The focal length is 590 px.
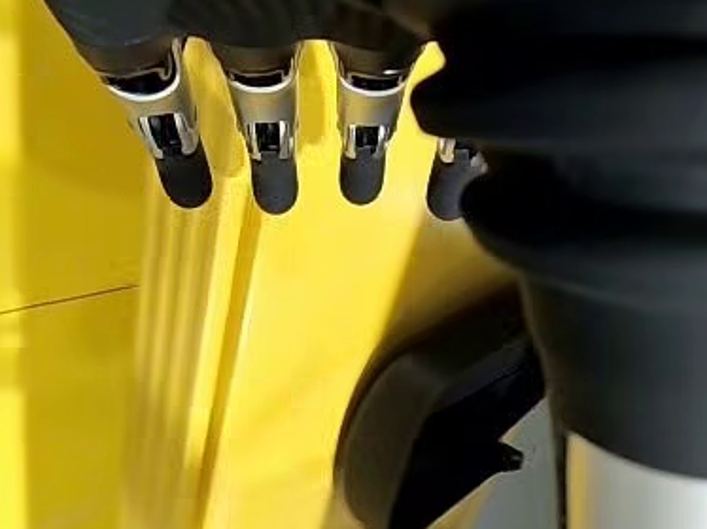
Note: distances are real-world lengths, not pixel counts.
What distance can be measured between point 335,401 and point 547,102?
0.24m

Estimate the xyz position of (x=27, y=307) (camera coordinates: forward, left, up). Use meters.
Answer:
(0.571, 0.328, -0.042)

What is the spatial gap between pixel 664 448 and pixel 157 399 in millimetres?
205

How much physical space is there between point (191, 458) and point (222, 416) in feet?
0.08

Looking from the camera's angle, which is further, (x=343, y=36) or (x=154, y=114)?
(x=154, y=114)

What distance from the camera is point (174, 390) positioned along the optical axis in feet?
0.72

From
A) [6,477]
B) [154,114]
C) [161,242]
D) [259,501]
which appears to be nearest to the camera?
[154,114]

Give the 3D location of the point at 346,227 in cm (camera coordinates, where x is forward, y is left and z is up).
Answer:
(22.8, 0.3, 1.4)

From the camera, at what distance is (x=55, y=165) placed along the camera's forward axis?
54.7cm

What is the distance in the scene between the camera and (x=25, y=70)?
1.641 ft

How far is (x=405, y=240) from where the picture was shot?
264mm

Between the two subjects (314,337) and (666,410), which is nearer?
(666,410)

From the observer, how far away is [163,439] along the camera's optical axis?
232mm

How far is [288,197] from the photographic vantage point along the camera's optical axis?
0.17 meters

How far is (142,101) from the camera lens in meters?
0.12

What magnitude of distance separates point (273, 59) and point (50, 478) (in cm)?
71.2

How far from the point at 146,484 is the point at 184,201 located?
15.3 cm

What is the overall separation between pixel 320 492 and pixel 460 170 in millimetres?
223

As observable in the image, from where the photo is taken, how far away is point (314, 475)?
0.986ft

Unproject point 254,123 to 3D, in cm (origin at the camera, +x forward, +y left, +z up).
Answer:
(14.2, 2.4, 3.3)

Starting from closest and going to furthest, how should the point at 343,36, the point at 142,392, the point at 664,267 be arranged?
the point at 664,267, the point at 343,36, the point at 142,392

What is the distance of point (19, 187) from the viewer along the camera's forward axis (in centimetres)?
52.9

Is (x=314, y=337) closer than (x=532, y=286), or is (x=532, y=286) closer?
(x=532, y=286)
